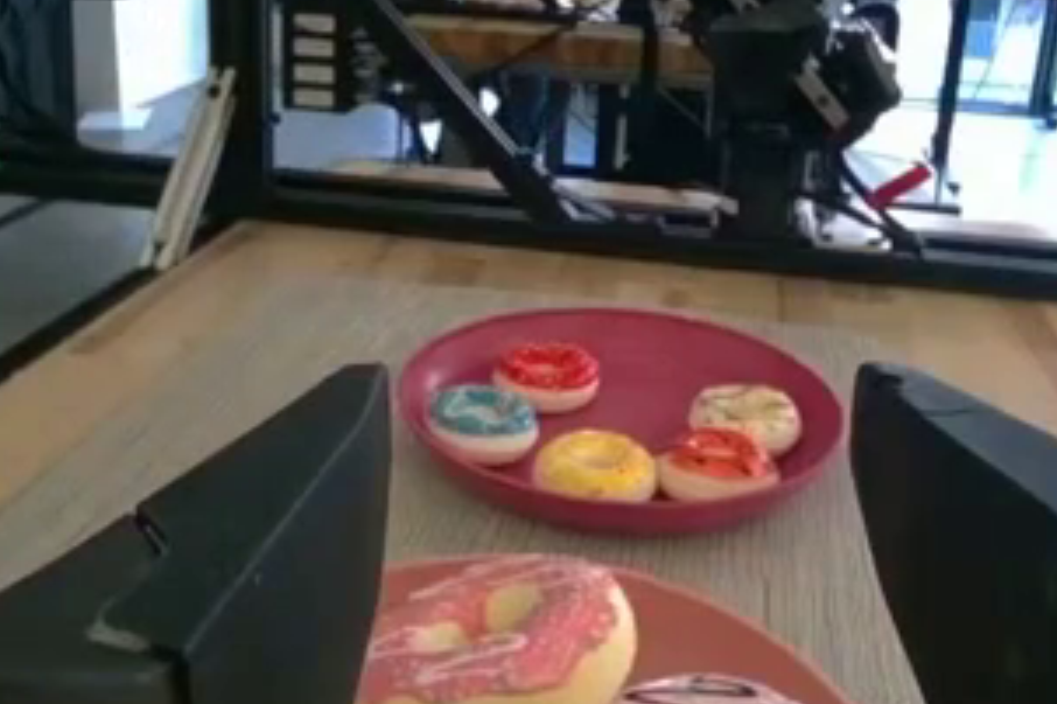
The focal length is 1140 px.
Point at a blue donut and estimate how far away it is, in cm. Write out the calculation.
Position in the image: (477, 411)
Opposite edges: (428, 411), (533, 411)
Apparent size = 533 - 428 = 105 px
Real size: about 4.7 cm
Depth = focal length * real size / apparent size = 1140 * 4.7 / 105 = 51.0 cm
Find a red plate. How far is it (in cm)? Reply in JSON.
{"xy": [663, 355], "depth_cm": 59.0}
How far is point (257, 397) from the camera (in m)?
0.547
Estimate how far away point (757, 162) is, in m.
0.754
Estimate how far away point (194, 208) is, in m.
0.731
